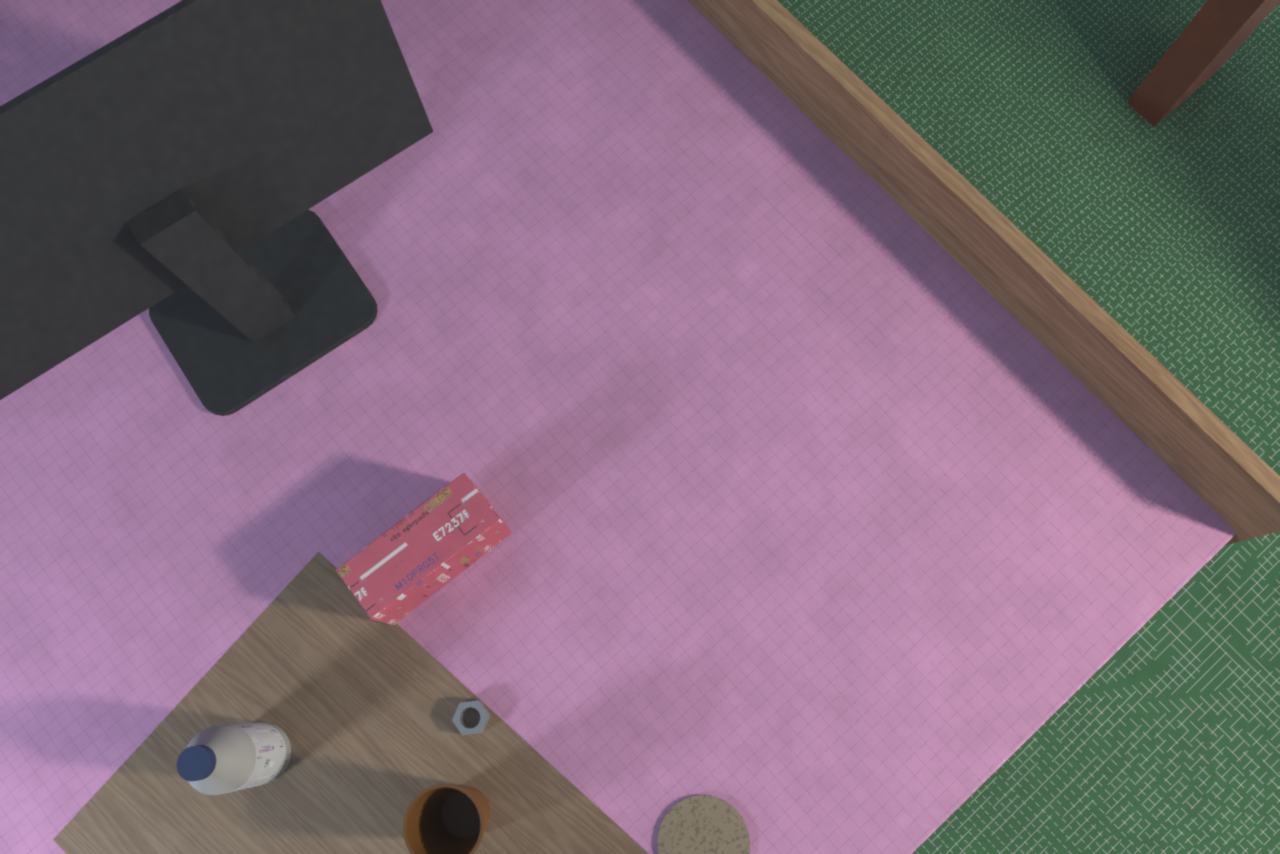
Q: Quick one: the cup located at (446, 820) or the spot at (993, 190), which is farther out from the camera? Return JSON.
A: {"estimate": "spot at (993, 190)"}
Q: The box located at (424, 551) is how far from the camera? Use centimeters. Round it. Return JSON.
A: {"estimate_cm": 105}
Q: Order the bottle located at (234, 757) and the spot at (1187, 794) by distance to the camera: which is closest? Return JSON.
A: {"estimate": "bottle located at (234, 757)"}
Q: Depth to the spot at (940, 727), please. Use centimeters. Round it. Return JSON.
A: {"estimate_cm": 109}
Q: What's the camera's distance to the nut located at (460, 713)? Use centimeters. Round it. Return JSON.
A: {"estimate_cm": 109}
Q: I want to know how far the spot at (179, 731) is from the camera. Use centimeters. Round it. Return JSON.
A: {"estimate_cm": 110}
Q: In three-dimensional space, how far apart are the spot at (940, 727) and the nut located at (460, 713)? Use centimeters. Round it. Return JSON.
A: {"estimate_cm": 49}
